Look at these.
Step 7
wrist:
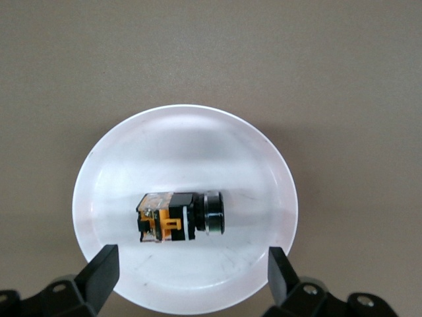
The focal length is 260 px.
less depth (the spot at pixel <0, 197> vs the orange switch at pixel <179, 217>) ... The orange switch at pixel <179, 217>.
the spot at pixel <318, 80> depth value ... 0.21m.
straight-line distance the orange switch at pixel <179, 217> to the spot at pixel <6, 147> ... 0.16m.
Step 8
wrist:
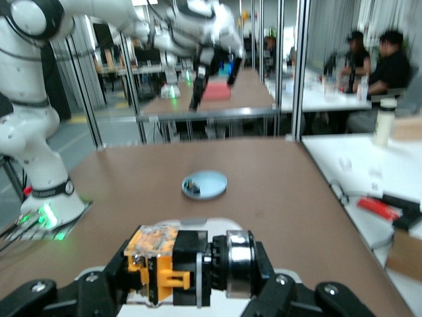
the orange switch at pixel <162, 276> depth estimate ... 0.12m.
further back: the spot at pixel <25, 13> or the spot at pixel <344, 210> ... The spot at pixel <344, 210>.
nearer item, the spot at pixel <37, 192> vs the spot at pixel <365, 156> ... The spot at pixel <37, 192>.
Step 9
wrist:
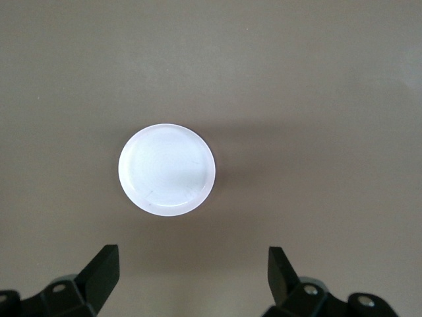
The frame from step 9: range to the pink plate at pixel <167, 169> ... 0.50m.
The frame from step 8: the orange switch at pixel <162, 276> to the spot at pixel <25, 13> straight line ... 0.74m.
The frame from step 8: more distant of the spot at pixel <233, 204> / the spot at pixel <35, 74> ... The spot at pixel <233, 204>.
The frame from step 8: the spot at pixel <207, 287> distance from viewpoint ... 0.12m.
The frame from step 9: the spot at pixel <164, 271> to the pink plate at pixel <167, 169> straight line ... 0.23m.
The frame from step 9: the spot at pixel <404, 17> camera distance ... 0.46m.
